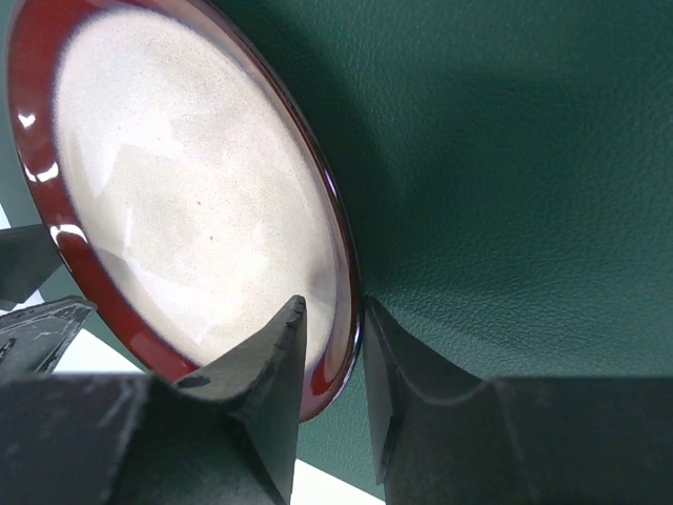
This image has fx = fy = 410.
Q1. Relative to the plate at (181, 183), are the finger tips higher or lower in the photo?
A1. Lower.

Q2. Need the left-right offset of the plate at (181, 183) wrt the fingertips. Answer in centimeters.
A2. 6 cm to the left.

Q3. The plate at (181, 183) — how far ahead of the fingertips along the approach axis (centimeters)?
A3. 5 cm.

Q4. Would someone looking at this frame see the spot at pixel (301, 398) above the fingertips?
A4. No.

